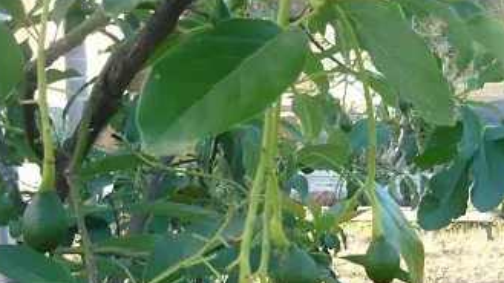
Prompt: Which is nearer to the camera, would you say: the green avocado fruit at [45, 222] or the spot at pixel [173, 77]?
Response: the spot at pixel [173, 77]

Prompt: Let me check the distance from the large green leaf at [218, 81] to the leaf stem at [43, 65].
Response: approximately 166 mm

Prompt: From where this photo was taken, how far away is the large green leaf at [218, 81]?
Response: approximately 699 mm

Prompt: Report the point-to-point distance between the spot at pixel [495, 39] and the green avocado fruit at [45, 222].
Response: approximately 388 mm

Prompt: How far off is the leaf stem at [43, 65] from whoever took this picture?
Response: approximately 807 mm

